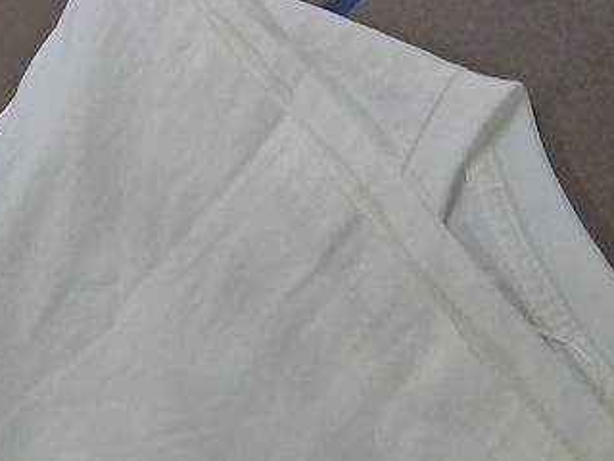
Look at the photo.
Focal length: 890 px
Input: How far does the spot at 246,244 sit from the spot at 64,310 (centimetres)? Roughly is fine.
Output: Roughly 9 centimetres in a straight line.
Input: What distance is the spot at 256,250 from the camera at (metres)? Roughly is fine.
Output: About 0.32 metres from the camera.
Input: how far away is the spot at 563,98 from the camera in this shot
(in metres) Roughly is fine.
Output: Close to 0.28 metres.
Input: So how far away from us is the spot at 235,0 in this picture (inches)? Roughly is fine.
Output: Looks like 13 inches.
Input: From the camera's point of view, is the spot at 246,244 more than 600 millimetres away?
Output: nope
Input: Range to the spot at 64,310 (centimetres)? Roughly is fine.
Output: It's roughly 36 centimetres from the lens.
